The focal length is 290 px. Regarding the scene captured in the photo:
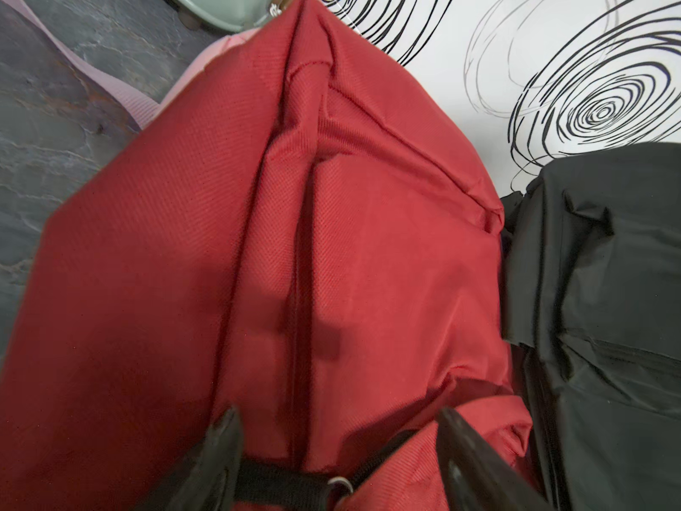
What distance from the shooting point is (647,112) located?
49.5 centimetres

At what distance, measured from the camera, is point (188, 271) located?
8.5 cm

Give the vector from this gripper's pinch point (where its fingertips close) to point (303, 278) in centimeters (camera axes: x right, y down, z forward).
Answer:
(-1.4, -4.2, 2.1)

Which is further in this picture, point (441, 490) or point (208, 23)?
point (208, 23)

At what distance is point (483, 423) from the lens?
0.178 meters

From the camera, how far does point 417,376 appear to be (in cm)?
15.5

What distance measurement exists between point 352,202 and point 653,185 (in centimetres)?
30.3

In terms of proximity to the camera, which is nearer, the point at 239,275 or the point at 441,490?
the point at 239,275

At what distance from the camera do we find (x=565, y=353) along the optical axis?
242 mm

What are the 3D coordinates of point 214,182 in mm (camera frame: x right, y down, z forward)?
(-40, -22, 91)

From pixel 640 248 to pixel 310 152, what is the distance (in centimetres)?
30.5

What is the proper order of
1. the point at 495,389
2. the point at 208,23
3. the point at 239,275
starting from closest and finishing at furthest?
the point at 239,275 → the point at 208,23 → the point at 495,389

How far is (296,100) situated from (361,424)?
0.426ft

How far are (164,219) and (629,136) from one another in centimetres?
76.7

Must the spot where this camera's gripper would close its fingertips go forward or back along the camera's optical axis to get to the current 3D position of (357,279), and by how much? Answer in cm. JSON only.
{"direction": "forward", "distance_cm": 3.9}

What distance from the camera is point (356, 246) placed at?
135mm

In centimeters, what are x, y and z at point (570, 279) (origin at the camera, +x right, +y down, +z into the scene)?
(20.0, 1.9, 25.0)

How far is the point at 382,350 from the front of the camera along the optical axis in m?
0.140

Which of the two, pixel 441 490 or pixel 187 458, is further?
pixel 441 490

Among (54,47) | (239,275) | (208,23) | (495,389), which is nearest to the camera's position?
(239,275)

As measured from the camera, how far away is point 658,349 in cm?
23.8

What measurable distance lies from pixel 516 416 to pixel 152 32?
0.335m

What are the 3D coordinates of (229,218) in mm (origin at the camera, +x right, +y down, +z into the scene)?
(-38, -12, 97)

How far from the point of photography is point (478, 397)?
0.192m

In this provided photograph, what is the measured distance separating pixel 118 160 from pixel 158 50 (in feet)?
0.438

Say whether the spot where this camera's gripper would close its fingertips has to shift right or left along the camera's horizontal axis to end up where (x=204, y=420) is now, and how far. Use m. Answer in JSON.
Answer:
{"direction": "left", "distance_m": 0.043}

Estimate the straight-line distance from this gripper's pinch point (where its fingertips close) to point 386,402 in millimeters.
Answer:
48
